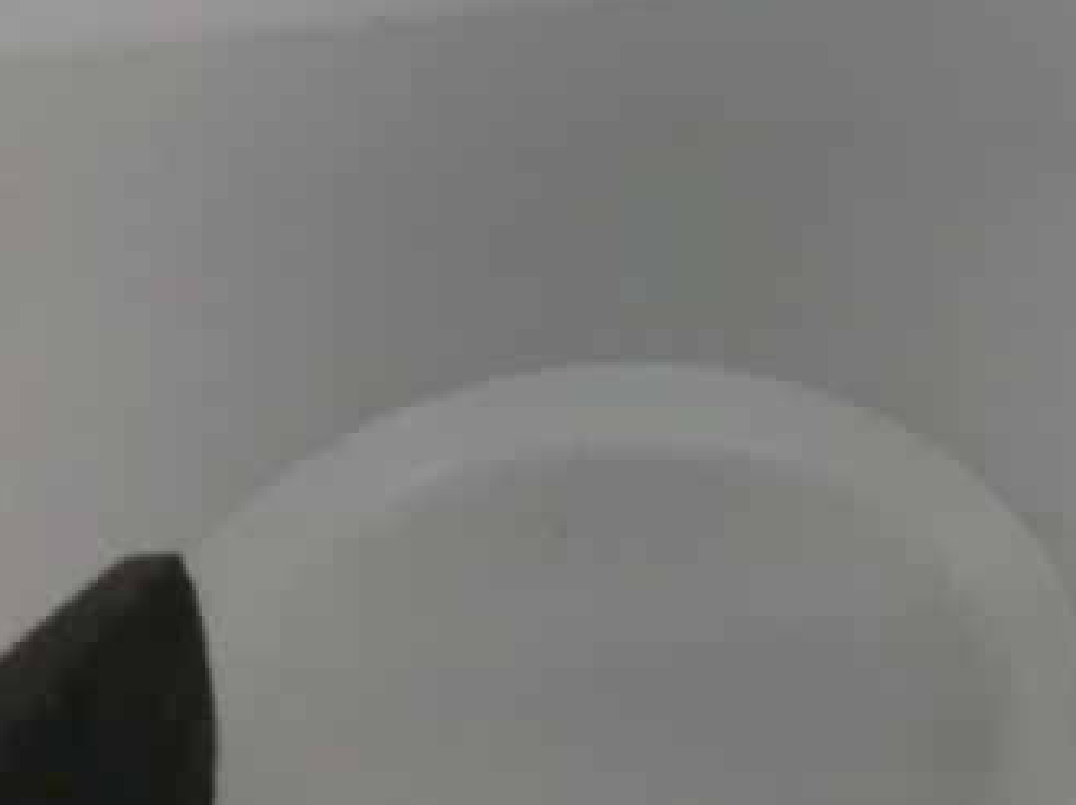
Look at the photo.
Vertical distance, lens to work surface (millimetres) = 233
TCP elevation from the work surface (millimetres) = 145
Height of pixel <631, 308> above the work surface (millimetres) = 0
